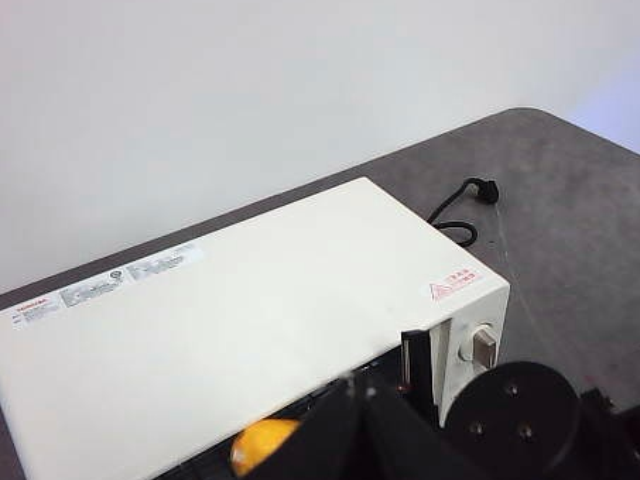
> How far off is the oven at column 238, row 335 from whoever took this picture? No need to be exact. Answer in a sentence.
By my estimate, the oven at column 238, row 335 is 47 centimetres from the camera.
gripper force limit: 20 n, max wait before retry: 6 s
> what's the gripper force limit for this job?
20 n
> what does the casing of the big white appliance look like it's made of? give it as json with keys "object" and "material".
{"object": "white appliance casing", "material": "painted metal"}
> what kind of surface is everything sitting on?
a dark grey tabletop
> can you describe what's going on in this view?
a white toaster-oven-like appliance sits on a dark grey table against a pale wall, with a black power cord and plug lying behind it. black gripper parts are in the foreground, near a rounded yellow-orange object at the front of the appliance.
